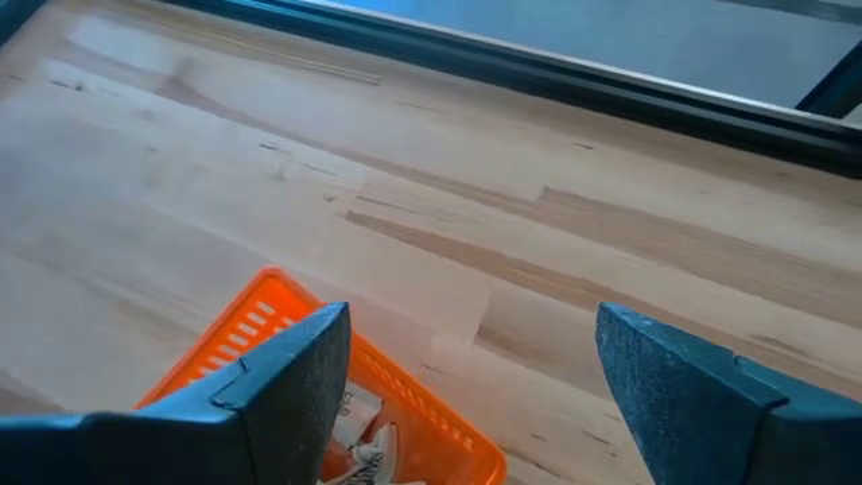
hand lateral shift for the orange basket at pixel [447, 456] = Left: 4 mm.
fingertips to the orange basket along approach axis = 82 mm.
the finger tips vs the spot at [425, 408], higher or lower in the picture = Higher.
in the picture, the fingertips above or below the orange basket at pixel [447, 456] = Above.
